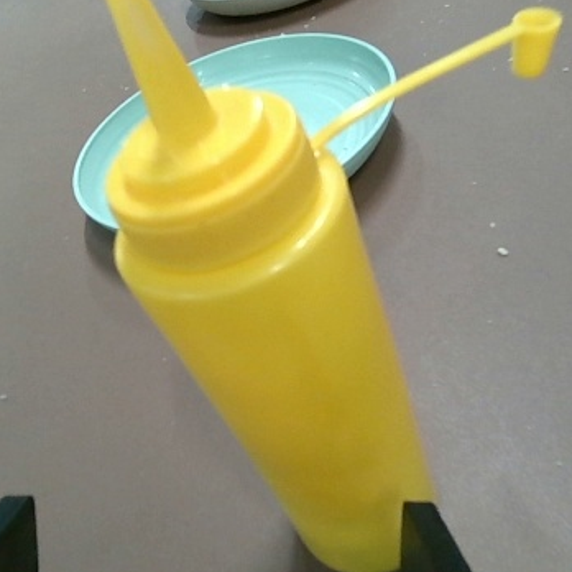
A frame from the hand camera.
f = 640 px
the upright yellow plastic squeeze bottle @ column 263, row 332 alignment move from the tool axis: Right by 1.0 centimeters and up by 5.6 centimeters
